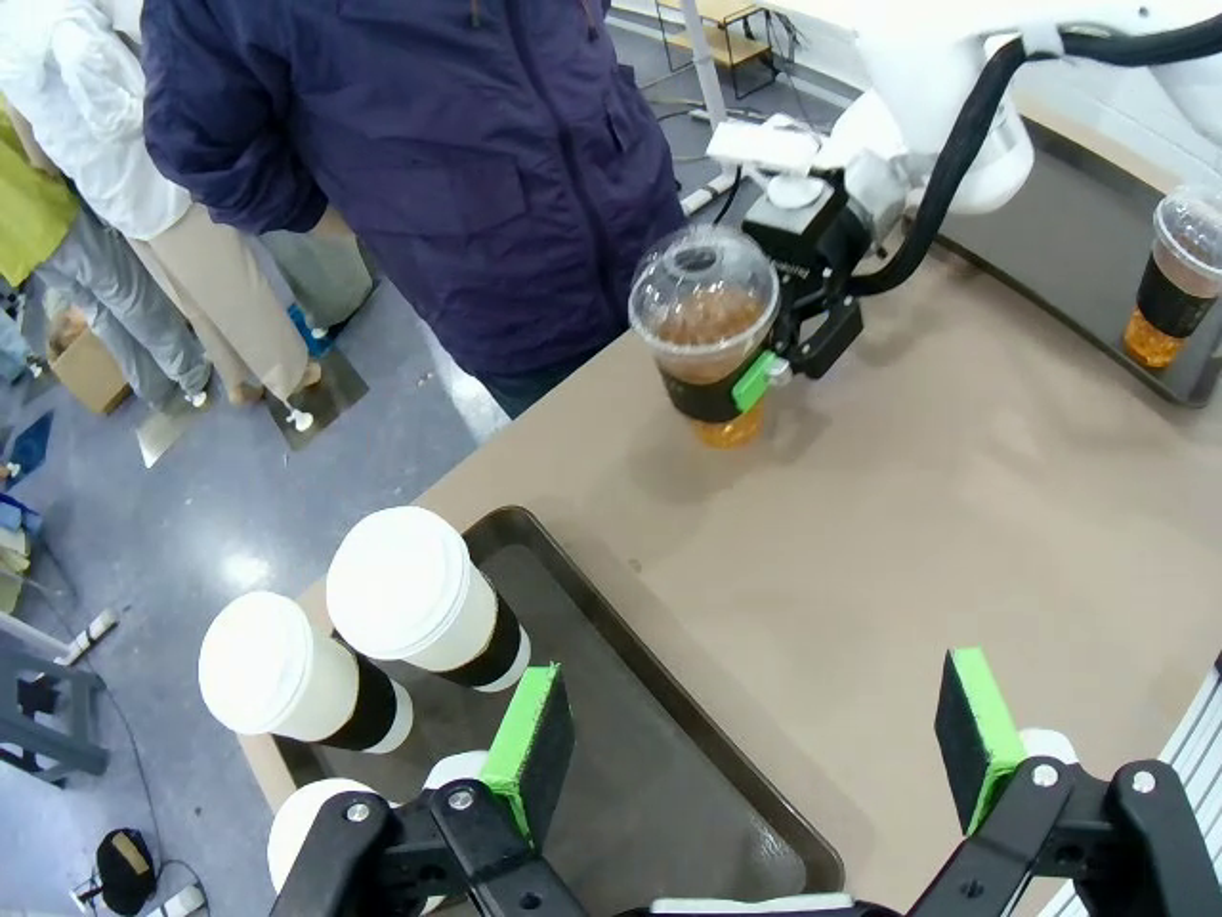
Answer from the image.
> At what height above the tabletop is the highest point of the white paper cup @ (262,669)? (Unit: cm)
17.7 cm
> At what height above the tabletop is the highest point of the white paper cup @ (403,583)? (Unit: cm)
17.7 cm
